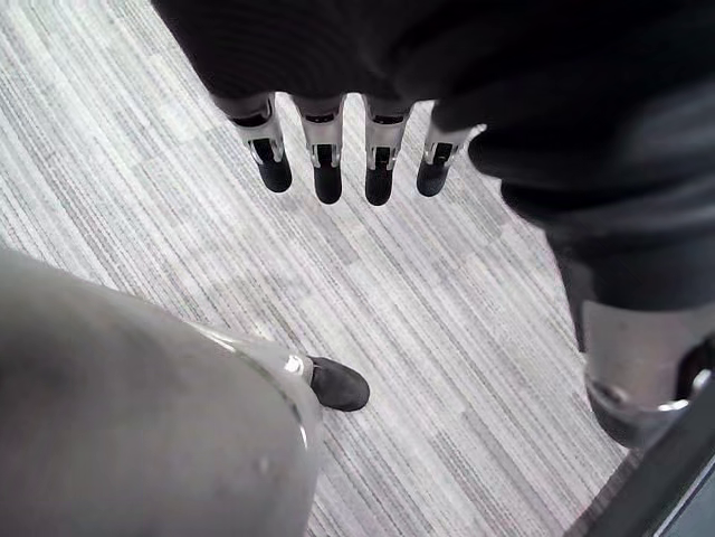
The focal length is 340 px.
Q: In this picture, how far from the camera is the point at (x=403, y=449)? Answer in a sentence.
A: It's 51.2 cm away.
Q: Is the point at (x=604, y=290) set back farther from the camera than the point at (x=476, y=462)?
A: No
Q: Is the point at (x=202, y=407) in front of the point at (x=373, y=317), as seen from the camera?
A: Yes
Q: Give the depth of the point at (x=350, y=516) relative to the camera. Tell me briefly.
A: Maybe 47.8 cm.
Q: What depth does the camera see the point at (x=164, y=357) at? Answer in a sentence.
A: The depth is 14.4 cm.
